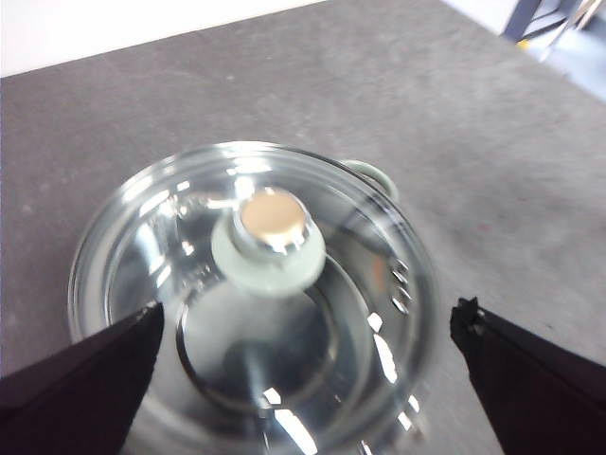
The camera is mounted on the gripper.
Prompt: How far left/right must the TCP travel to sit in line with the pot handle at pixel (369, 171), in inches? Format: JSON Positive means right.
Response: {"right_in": 2.2}

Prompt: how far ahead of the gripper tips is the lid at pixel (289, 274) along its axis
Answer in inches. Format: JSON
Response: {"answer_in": 4.8}

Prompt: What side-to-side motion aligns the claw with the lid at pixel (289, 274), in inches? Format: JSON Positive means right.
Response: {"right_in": -0.5}

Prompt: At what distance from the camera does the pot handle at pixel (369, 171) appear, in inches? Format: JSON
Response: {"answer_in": 16.0}

